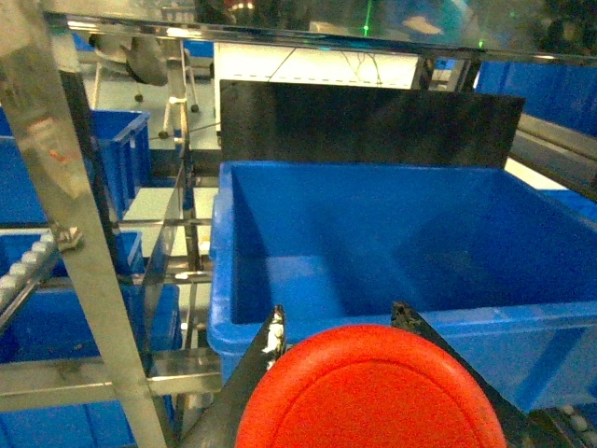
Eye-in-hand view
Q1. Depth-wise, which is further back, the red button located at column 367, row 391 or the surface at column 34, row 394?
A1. The surface at column 34, row 394 is further.

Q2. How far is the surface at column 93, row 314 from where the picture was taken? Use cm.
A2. Approximately 34.2 cm.

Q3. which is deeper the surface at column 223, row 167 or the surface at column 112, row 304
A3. the surface at column 223, row 167

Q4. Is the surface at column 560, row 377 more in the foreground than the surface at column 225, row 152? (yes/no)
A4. yes

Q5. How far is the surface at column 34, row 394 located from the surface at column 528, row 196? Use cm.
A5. Roughly 68.9 cm in a straight line.

